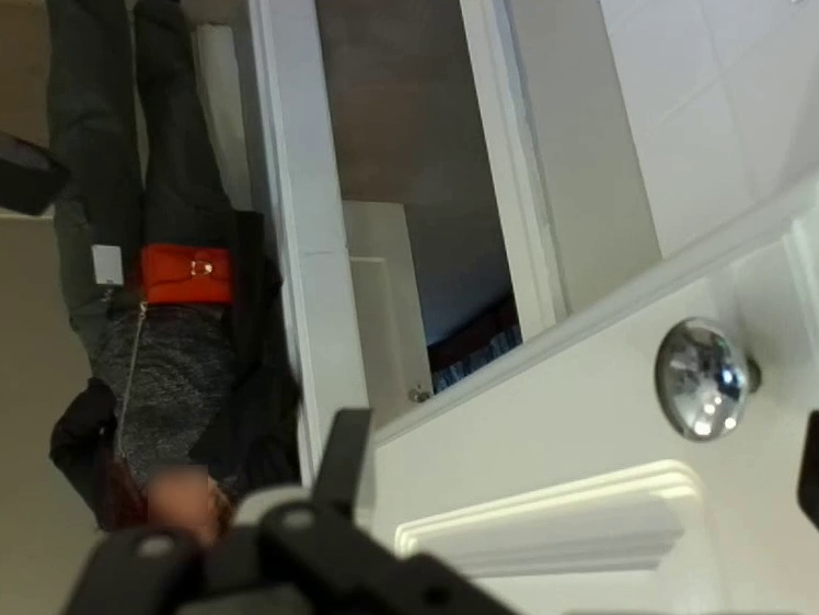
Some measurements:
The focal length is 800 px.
Grasp planning: width of the round chrome knob near (x=701, y=378)?
[A] 2.9cm [B] 6.1cm
A
